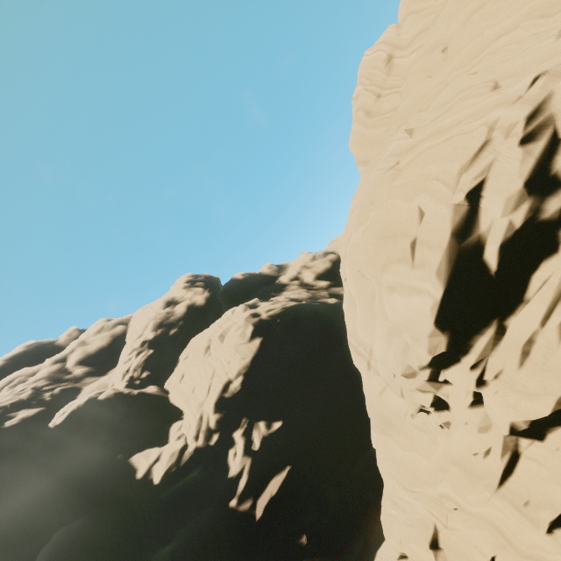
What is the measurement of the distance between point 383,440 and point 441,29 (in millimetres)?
28228

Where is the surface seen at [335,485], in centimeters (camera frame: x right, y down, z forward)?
(814, 3042, 4169)

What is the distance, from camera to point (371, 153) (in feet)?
74.5

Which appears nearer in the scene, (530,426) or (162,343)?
(530,426)

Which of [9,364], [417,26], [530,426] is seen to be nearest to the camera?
[530,426]

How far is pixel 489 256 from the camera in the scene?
10.4 meters

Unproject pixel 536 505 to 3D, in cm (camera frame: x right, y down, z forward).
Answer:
(1025, 902, 1125)

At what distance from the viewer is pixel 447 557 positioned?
14.8m

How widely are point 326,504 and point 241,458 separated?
13.7 m

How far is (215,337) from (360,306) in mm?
41521

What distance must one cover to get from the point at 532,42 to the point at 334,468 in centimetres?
4923

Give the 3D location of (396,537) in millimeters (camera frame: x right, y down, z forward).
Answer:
(7020, 15549, 16953)

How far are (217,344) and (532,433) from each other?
158ft

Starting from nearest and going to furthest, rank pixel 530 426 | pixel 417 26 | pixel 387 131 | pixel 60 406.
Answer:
pixel 530 426, pixel 387 131, pixel 417 26, pixel 60 406

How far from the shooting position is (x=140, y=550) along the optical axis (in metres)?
36.9

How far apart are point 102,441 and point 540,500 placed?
63.9m

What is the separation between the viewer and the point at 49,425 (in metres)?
51.8

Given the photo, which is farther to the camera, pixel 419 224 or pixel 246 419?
pixel 246 419

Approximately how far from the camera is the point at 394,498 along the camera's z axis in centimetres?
1966

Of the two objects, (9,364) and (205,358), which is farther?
(9,364)

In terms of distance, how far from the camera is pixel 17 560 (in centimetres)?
4009

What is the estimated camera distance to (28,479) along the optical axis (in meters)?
46.2

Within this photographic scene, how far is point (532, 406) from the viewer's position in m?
10.1
